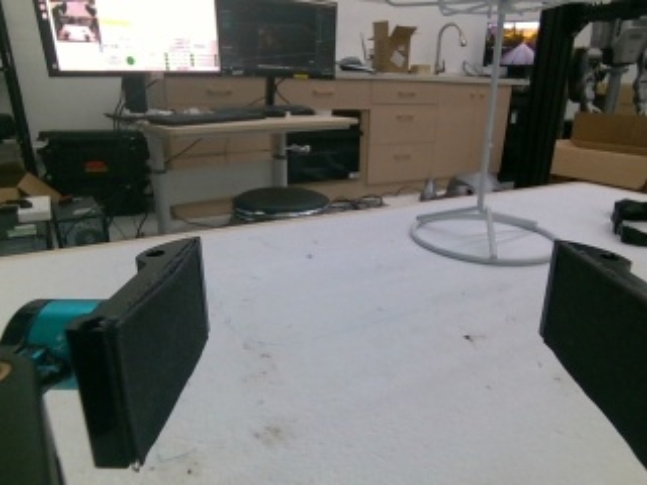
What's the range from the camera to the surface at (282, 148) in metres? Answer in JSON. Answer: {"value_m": 2.08}
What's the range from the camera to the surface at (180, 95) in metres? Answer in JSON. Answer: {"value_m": 2.35}
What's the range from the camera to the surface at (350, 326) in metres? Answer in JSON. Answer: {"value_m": 0.27}
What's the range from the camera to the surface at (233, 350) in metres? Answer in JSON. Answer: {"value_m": 0.24}
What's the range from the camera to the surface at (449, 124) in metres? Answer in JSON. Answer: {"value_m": 2.71}
